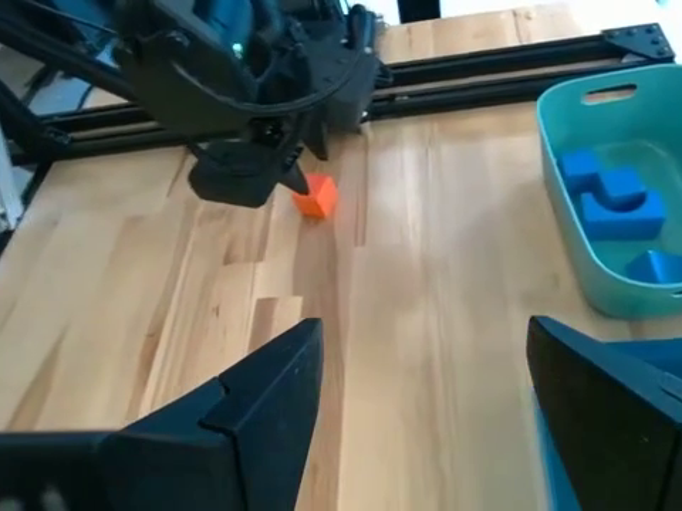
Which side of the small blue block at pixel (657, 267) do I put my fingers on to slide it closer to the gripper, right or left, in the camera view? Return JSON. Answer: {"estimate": "right"}
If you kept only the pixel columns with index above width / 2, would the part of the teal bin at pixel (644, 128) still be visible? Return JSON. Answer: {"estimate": "yes"}
